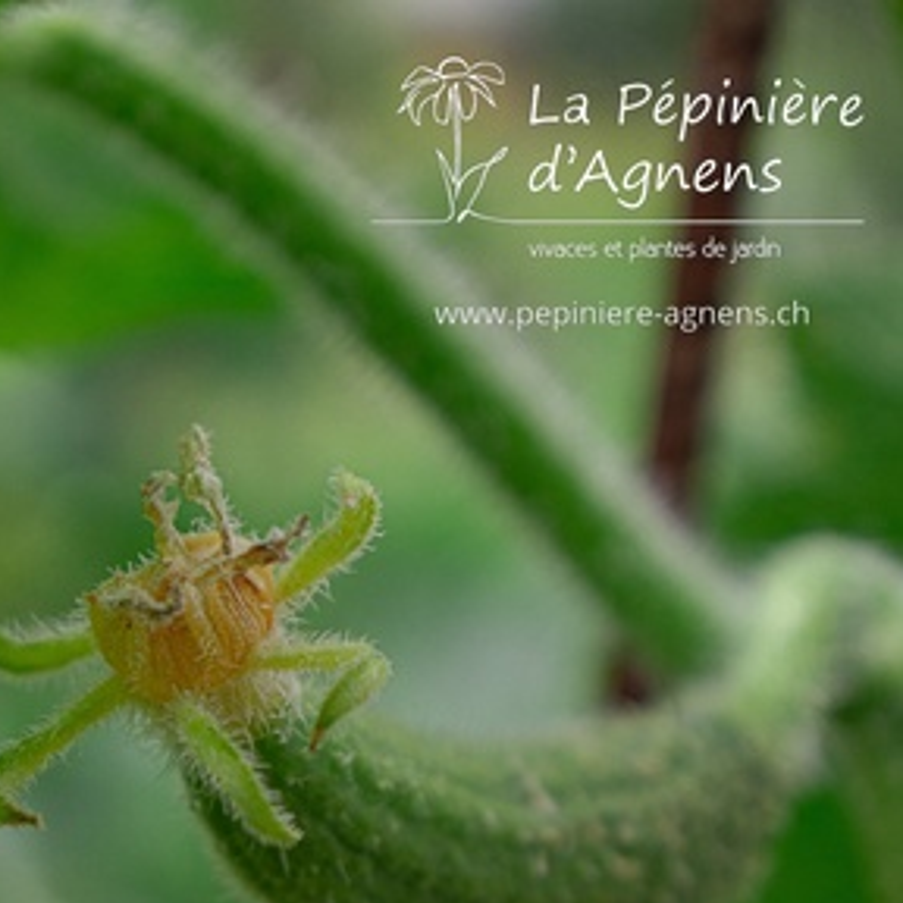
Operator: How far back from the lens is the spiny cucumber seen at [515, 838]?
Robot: ~24.2cm
